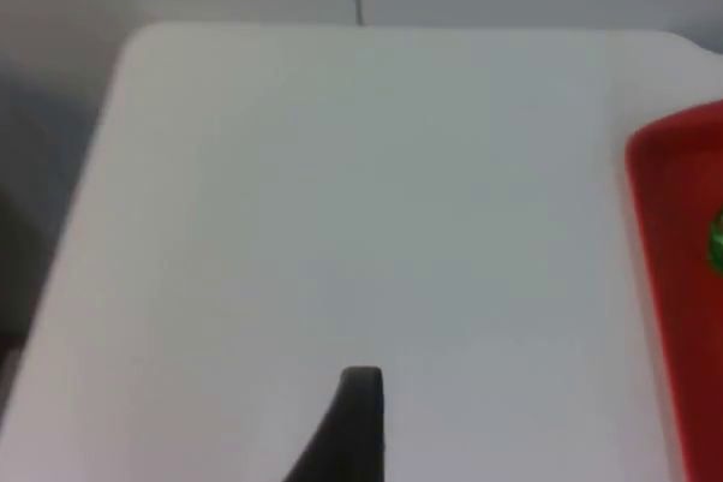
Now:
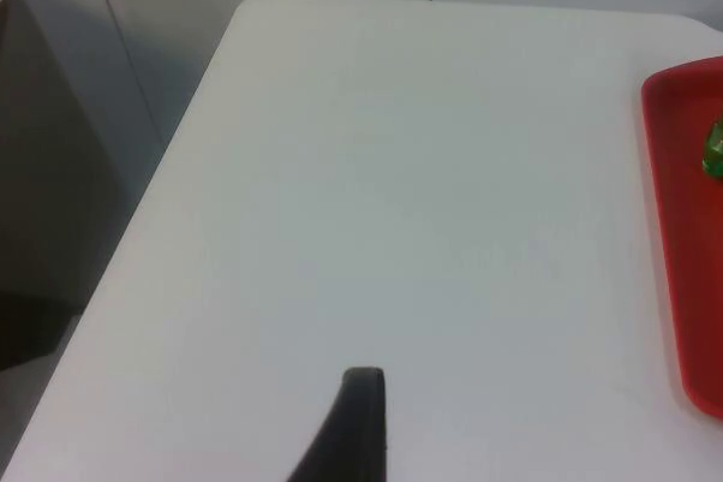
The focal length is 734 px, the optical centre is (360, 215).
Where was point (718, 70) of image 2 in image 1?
[720, 120]
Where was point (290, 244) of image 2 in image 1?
[204, 415]
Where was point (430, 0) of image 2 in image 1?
[360, 25]
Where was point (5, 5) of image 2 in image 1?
out of view
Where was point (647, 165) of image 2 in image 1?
[641, 260]
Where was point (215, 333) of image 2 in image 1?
out of view
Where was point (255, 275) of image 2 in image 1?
[161, 468]
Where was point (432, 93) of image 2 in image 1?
[372, 166]
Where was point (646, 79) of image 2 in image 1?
[632, 136]
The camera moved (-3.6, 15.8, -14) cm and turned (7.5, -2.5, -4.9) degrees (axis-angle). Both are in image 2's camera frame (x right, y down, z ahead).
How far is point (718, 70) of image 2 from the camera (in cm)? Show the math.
In image 1: (720, 120)
Lens distortion: small
With the camera's turn undone = (720, 120) rotated by (-7.5, 2.5, 4.9) degrees = (761, 248)
Parallax in y = 248 − 70 = 178 px
Pixels from centre = 248 − 215 = 33 px
Depth = (focal length × move down − pixels from centre × move ahead) ÷ parallax = (734 × 15.8 − 33 × (-14)) ÷ 178 = (11597.2 − (-462)) ÷ 178 = 12059.2 ÷ 178 = 67.7 cm
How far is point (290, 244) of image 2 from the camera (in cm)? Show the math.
In image 1: (204, 415)
Lens distortion: small
With the camera's turn undone = (204, 415) rotated by (-7.5, 2.5, 4.9) degrees = (210, 507)
Parallax in y = 507 − 244 = 263 px
Pixels from centre = 507 − 215 = 292 px
Depth = (focal length × move down − pixels from centre × move ahead) ÷ parallax = (734 × 15.8 − 292 × (-14)) ÷ 263 = (11597.2 − (-4088)) ÷ 263 = 15685.2 ÷ 263 = 59.6 cm
